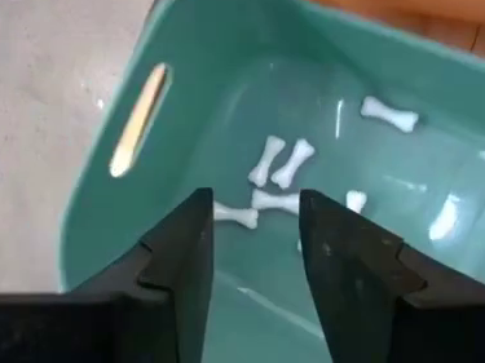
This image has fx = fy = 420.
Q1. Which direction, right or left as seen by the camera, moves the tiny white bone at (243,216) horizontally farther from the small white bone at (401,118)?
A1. left

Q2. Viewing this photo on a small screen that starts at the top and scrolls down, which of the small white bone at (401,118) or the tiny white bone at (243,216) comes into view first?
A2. the small white bone

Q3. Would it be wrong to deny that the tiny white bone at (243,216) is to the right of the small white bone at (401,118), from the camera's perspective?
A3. no

